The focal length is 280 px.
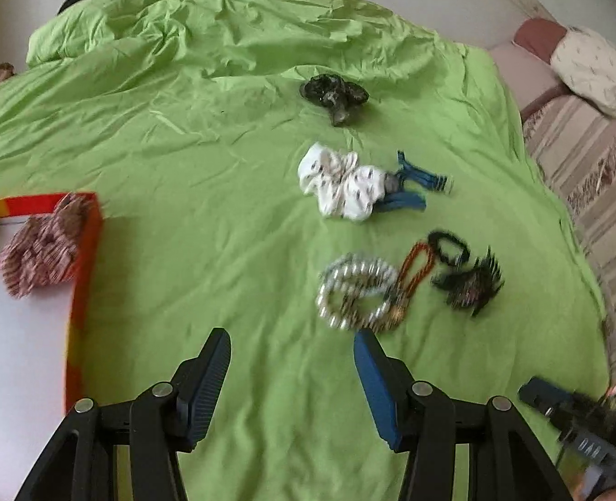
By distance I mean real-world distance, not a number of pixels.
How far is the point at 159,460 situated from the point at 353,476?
0.488ft

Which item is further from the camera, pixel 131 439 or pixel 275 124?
pixel 275 124

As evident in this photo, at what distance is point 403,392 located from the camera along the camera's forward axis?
0.07 meters

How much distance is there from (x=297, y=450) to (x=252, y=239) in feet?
0.52

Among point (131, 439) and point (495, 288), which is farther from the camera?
point (495, 288)

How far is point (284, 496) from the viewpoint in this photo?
11.8cm

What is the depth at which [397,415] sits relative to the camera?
65 millimetres

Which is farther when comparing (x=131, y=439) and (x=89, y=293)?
(x=89, y=293)

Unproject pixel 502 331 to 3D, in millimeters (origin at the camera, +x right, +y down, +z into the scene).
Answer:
(213, 85, 242)

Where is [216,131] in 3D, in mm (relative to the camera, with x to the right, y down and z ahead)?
(-105, -140, 295)

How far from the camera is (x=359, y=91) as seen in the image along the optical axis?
371 mm

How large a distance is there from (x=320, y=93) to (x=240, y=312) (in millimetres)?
322

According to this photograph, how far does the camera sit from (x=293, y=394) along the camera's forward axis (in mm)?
164

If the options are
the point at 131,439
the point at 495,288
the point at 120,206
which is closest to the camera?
the point at 131,439

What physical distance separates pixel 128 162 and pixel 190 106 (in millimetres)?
131

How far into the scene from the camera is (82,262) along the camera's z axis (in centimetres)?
14.8

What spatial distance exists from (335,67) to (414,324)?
433 mm

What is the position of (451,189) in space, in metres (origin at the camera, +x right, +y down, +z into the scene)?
(0.211, -0.091, 0.369)

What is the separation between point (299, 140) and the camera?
12.81 inches

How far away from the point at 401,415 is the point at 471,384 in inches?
7.52

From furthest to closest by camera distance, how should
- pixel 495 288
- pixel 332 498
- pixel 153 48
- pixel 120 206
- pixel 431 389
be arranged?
pixel 153 48 → pixel 495 288 → pixel 120 206 → pixel 332 498 → pixel 431 389

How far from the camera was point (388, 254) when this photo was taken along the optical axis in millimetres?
261

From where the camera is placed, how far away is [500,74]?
1.420ft
